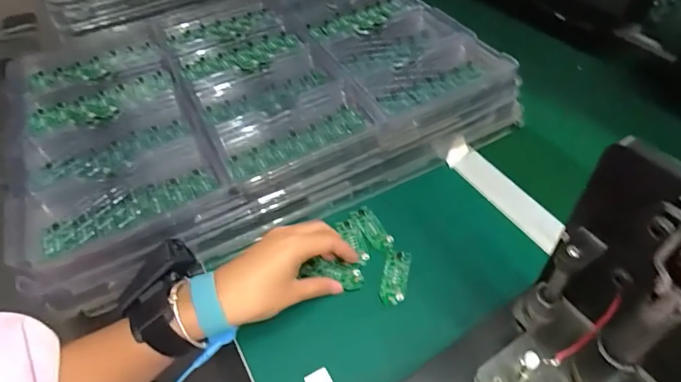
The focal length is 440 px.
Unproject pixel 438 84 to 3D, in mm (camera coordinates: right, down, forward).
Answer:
(122, -132, 529)

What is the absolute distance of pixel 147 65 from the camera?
1.937 ft

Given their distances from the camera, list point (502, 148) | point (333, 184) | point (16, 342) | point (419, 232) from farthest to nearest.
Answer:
point (502, 148) → point (419, 232) → point (333, 184) → point (16, 342)

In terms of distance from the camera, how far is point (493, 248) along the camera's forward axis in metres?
0.516

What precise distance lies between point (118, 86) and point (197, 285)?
332mm

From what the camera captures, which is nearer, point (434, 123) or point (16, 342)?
point (16, 342)

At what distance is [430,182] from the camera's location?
509 millimetres

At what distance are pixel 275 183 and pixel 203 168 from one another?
3.47 inches

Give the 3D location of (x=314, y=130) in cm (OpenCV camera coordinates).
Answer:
(-2.8, -6.9, 49.2)

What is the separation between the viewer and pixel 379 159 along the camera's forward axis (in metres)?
0.475

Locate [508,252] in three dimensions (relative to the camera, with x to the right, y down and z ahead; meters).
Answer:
(0.200, 0.073, 0.511)

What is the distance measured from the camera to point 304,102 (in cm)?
51.1

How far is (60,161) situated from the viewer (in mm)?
492

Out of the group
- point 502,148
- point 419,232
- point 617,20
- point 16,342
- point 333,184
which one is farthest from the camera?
point 502,148

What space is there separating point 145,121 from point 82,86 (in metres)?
0.125

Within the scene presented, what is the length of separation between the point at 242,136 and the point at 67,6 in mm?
399

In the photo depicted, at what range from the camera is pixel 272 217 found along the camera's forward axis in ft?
1.482

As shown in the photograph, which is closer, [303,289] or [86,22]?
[303,289]

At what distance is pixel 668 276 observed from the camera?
15.8 centimetres

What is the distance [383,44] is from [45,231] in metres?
0.446

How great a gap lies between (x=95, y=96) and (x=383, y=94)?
36.0cm

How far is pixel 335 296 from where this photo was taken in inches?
16.33

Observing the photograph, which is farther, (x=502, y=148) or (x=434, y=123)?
(x=502, y=148)
